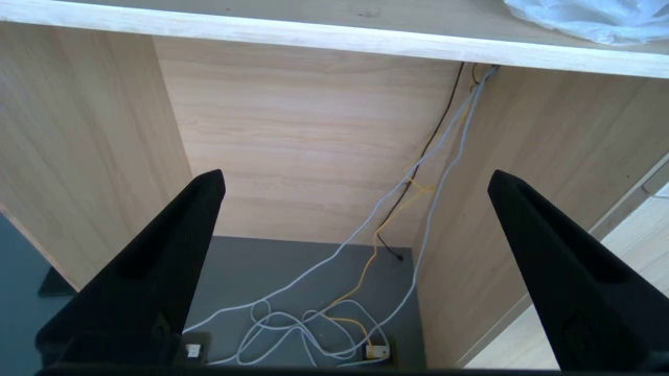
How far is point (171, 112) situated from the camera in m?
0.877

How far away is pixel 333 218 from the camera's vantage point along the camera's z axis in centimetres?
117.3

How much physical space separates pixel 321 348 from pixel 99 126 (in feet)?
2.661

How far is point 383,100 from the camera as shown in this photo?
85.0cm

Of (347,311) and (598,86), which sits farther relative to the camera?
(347,311)

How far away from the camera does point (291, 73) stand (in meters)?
0.809

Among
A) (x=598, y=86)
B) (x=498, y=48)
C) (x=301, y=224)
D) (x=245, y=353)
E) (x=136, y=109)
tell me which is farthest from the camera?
(x=301, y=224)

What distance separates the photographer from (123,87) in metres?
0.675

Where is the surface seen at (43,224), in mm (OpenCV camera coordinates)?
(-458, 42, 541)

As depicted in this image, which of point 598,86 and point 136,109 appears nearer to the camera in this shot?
point 598,86

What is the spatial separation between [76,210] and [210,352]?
60.6cm

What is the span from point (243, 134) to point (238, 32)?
723mm

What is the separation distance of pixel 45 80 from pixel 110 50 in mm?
164

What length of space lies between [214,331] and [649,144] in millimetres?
1086

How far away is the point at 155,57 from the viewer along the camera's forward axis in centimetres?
77.9

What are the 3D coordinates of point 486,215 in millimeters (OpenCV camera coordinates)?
(318, 40, 735)

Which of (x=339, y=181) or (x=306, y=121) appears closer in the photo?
(x=306, y=121)

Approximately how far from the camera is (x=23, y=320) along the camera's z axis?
1.017 meters

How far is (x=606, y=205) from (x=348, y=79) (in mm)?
566

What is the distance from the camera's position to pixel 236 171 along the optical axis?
3.388 feet

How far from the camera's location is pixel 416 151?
0.957 metres

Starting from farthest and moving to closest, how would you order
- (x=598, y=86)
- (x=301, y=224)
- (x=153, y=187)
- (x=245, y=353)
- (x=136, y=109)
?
(x=301, y=224) → (x=245, y=353) → (x=153, y=187) → (x=136, y=109) → (x=598, y=86)

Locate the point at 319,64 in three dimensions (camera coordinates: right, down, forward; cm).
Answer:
(-3.8, -30.3, 79.1)
